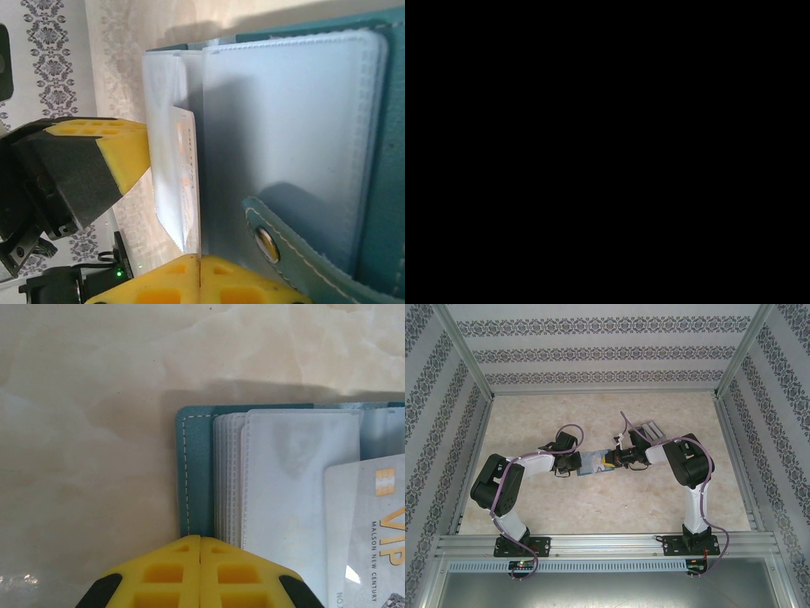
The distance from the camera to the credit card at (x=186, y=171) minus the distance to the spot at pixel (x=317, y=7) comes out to three centimetres.
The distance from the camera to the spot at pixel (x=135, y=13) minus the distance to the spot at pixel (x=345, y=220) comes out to fifteen centimetres.
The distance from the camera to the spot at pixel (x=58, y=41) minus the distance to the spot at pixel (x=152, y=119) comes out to forty-one centimetres.
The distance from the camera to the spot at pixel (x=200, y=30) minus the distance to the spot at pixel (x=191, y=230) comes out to two centimetres.
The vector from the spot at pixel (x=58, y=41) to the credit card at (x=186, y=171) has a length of fifty-eight centimetres.
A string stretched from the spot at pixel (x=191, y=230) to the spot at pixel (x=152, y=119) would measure seven centimetres.
